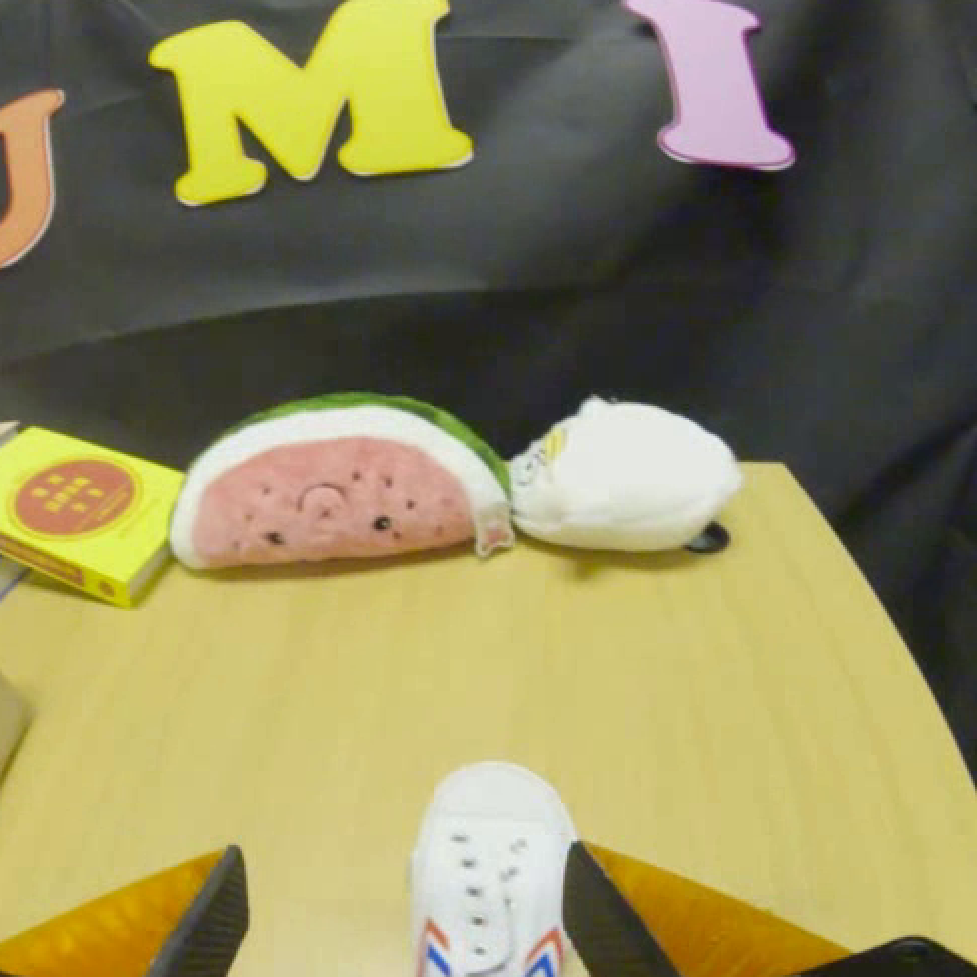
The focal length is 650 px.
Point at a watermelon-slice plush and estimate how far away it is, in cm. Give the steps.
Position in the image: (352, 476)
Edges: (183, 486), (504, 468)
Apparent size = √((504 − 183)² + (486 − 468)²) = 322 px
Real size ≈ 26.6 cm
Depth = focal length × real size / apparent size = 650 × 26.6 / 322 = 53.7 cm
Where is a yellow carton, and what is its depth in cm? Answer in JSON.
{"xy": [58, 500], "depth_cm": 55.5}
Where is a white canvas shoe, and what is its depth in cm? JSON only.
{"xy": [494, 826], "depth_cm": 27.3}
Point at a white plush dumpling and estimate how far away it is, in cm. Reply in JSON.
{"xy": [618, 486], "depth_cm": 46.5}
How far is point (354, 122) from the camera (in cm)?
54.1
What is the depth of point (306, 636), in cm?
47.4
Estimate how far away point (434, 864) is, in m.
0.26
